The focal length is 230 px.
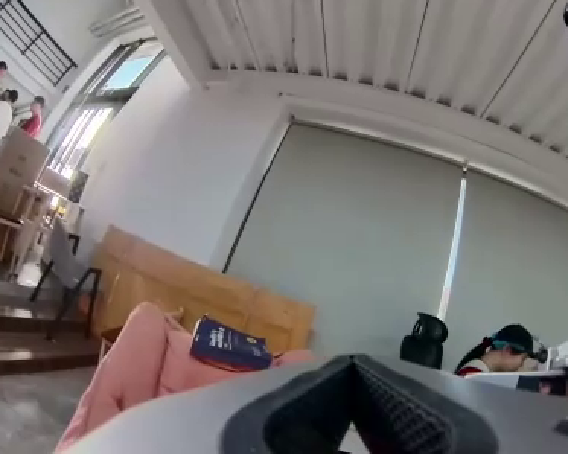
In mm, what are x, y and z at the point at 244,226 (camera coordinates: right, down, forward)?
(-324, -7, 1934)

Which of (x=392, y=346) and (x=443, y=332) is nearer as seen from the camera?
(x=443, y=332)

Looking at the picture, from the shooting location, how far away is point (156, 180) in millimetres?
2097

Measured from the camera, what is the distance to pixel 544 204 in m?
1.28

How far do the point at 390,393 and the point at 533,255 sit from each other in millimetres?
2332

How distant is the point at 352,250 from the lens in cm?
163.5

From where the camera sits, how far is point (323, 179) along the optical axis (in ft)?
6.21

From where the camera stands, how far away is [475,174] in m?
1.56

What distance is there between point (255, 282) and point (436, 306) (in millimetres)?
1365

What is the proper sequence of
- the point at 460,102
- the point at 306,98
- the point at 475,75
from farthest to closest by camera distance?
1. the point at 306,98
2. the point at 460,102
3. the point at 475,75

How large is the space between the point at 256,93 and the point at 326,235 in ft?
5.14

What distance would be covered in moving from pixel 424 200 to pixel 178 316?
1992 millimetres

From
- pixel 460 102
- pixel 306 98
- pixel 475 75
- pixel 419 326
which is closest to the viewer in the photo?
pixel 419 326

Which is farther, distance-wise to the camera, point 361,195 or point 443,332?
point 361,195

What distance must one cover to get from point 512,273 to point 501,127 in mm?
1301

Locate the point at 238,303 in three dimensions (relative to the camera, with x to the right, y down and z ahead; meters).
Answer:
(-0.308, 0.490, 1.480)

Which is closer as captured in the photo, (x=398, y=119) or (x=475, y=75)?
(x=475, y=75)

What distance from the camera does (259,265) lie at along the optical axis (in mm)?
1787

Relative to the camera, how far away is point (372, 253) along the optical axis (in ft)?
5.20

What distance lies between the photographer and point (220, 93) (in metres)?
2.30

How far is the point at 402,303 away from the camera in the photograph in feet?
4.63

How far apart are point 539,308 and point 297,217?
2205mm

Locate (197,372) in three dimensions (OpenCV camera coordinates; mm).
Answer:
(-280, 422, 626)
